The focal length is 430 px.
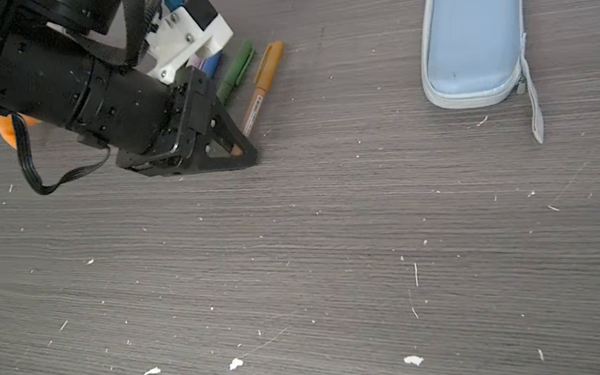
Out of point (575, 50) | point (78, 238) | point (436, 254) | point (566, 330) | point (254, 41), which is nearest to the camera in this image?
point (566, 330)

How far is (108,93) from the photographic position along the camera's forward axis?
0.301 m

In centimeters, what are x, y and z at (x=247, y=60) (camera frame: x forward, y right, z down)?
(48.1, -5.8, -13.3)

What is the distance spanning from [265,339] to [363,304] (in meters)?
0.082

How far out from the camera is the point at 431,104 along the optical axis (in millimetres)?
376

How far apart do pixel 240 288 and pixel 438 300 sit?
0.162 metres

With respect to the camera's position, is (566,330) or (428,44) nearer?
(566,330)

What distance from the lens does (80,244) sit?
45.2cm

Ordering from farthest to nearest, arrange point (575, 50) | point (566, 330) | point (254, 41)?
point (254, 41) → point (575, 50) → point (566, 330)

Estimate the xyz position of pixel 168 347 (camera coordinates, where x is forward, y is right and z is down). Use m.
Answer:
(0.365, -0.108, 0.124)

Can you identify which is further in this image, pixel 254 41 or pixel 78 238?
pixel 254 41

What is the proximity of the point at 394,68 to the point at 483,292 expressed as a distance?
0.708ft

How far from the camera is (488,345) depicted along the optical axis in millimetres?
279

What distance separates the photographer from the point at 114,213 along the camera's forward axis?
0.455 m

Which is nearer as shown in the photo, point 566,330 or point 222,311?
point 566,330

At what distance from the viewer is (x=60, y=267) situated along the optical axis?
44.9 centimetres

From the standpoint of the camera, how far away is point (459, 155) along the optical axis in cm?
34.5

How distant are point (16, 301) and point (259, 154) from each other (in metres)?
0.279

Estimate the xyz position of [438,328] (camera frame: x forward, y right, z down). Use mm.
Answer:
(295, 98, 94)

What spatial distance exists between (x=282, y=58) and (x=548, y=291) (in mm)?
333

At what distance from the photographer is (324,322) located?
32.7 cm

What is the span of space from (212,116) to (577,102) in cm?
29.5

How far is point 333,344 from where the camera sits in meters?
0.317
